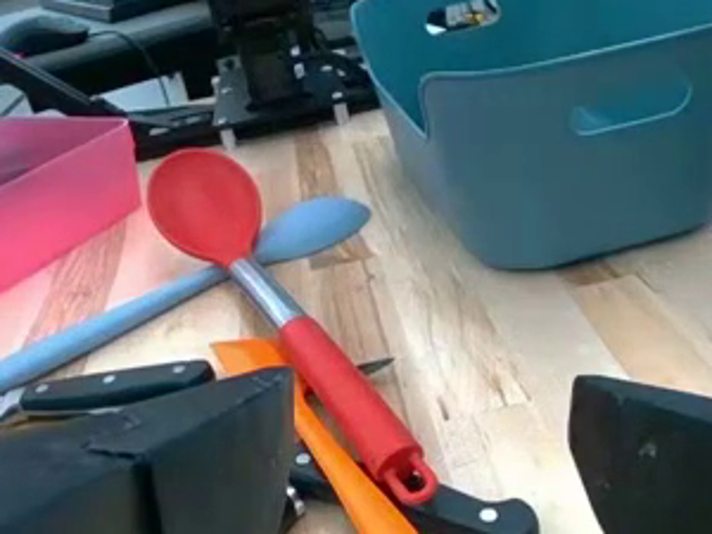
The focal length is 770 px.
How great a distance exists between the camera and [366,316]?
1.367ft

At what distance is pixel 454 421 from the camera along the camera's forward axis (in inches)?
12.98

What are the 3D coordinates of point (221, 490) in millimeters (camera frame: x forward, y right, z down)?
(79, -14, 23)

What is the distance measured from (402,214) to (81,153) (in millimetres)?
240

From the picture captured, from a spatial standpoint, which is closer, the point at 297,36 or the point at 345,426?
the point at 345,426

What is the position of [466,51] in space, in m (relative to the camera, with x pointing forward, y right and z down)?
(0.613, 0.088, -0.173)

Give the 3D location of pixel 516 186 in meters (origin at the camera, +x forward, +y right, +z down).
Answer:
(0.386, 0.081, -0.041)

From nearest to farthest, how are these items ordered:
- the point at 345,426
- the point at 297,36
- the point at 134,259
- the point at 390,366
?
the point at 345,426, the point at 390,366, the point at 134,259, the point at 297,36

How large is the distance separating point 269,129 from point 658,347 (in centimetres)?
46.5

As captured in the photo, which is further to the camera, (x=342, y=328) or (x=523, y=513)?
(x=342, y=328)

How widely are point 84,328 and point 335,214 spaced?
18.3 cm

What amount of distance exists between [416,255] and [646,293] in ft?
0.457

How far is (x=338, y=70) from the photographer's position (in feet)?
2.512

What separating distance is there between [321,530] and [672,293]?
0.701 feet

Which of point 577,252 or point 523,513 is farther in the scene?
point 577,252

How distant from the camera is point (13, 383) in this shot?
41.4 cm

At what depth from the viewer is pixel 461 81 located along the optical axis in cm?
35.4

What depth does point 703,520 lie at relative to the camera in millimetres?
79

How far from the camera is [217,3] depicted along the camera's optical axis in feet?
2.240

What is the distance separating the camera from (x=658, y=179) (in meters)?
0.398

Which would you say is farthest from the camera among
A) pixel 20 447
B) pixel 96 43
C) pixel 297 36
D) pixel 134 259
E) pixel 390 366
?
pixel 96 43

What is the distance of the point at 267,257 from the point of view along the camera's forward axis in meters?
0.497

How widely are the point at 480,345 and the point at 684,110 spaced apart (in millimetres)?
154
